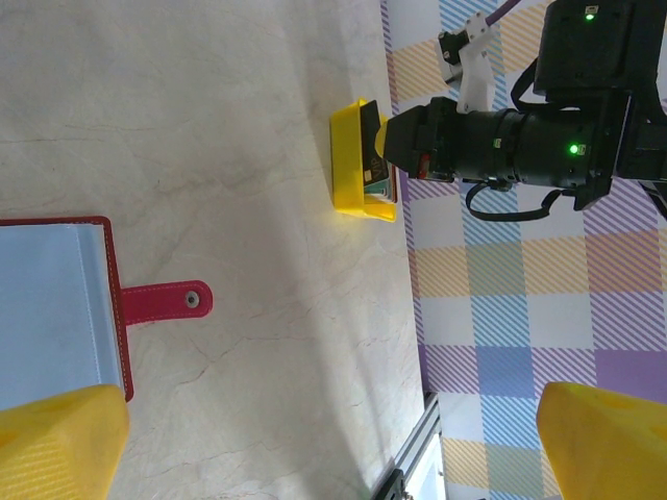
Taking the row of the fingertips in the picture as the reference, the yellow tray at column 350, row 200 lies above it.
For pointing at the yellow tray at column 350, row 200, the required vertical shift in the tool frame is down.
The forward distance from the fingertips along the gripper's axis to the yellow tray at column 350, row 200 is 35.6cm.
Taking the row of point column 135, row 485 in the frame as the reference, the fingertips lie above it.
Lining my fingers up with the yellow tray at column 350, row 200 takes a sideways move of 2.5cm to the right.
